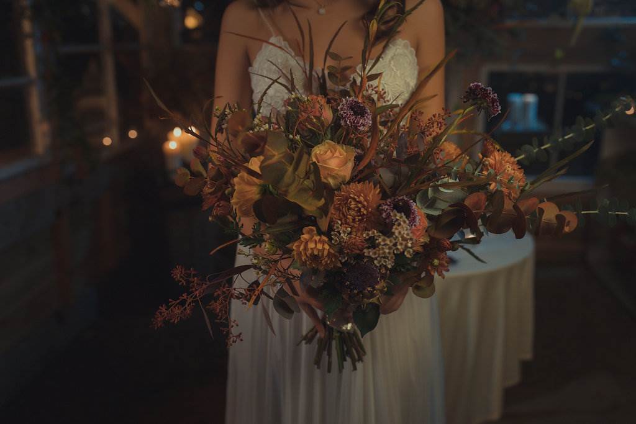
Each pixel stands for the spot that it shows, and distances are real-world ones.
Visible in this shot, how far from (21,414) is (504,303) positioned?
2107mm

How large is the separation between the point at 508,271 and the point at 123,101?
118 inches

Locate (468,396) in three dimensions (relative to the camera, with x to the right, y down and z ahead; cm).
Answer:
(60, 73, 248)

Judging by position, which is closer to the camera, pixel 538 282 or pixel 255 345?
pixel 255 345

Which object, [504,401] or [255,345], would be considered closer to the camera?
[255,345]

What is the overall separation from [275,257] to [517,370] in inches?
74.3

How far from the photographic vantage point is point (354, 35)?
1.54 m

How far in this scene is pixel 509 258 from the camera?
2.48m

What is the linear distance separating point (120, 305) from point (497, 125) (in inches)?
127

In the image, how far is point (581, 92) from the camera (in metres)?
4.62

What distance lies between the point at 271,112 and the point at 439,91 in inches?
20.7

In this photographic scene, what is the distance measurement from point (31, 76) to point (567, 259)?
3.72 meters

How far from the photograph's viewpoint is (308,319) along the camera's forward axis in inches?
56.6

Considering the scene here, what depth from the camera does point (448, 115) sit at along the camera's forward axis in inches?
42.2

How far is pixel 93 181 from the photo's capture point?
3.74 m

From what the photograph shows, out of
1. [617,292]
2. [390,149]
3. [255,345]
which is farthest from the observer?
[617,292]

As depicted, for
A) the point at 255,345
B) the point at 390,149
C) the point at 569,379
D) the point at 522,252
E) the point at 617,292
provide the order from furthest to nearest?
1. the point at 617,292
2. the point at 569,379
3. the point at 522,252
4. the point at 255,345
5. the point at 390,149

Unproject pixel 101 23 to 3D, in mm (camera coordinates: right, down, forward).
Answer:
(-1368, -1194, 3971)

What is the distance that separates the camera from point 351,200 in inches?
37.0

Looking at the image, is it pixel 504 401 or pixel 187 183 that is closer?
pixel 187 183

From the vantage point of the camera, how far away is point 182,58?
4.25 m

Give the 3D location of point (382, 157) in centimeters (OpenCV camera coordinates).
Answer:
(10, -9, 102)

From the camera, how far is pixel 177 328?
353 cm
